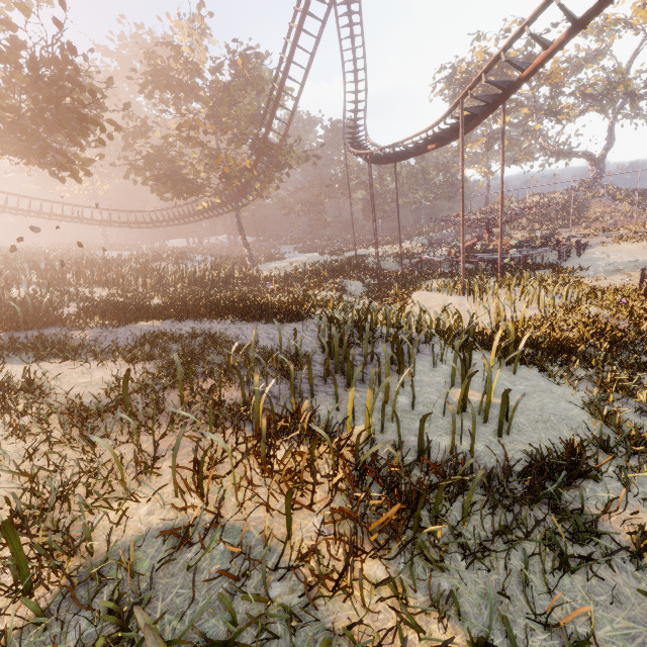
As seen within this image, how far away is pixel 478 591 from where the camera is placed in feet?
8.61

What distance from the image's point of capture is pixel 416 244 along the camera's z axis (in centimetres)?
4319

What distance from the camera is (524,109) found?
47.2 meters

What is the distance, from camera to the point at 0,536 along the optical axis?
2.98 m

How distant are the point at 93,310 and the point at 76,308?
2.21 meters

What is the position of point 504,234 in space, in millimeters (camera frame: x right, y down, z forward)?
(26311, -12973, 46906)

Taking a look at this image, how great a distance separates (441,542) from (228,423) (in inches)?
133

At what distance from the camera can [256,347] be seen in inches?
351

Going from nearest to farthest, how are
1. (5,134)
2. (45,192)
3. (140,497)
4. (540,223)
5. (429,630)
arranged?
(429,630) < (140,497) < (5,134) < (540,223) < (45,192)

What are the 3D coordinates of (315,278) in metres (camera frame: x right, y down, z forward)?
(-0.53, -3.15, 22.62)

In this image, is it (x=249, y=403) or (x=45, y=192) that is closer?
(x=249, y=403)

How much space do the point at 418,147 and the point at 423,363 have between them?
19854mm

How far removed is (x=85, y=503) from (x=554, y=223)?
5663 centimetres

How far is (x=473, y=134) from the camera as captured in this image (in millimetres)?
67625

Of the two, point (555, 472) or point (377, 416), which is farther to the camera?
point (377, 416)

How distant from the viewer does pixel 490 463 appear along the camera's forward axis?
4145mm

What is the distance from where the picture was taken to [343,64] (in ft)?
101

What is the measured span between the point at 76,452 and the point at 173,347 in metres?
4.97

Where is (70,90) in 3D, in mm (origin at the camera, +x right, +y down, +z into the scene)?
(-8507, -7828, 10867)

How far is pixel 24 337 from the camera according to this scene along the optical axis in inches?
372

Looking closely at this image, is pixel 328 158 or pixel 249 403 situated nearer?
pixel 249 403

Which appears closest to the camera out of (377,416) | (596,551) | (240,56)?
(596,551)

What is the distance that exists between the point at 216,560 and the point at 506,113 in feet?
201
